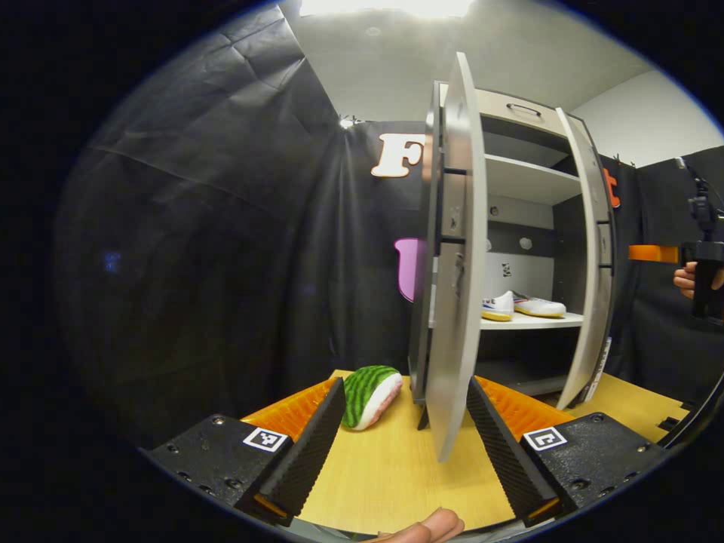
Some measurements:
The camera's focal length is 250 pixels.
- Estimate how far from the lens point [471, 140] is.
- 21.7 centimetres
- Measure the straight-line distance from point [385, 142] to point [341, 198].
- 40.2 centimetres
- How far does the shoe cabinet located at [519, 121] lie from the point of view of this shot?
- 45.8 centimetres
